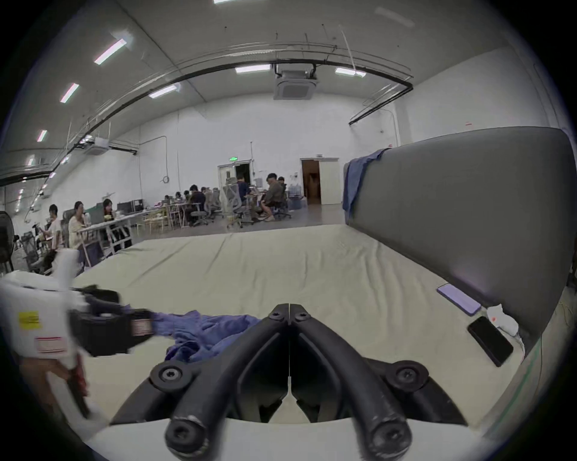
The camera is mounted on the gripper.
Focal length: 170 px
The spot at 163,191 appears at a camera distance of 656 centimeters.
The spot at 288,222 sits 417 centimeters from the camera.
The distance separating the spot at 157,237 and the spot at 163,191 is roughly 432 centimeters.
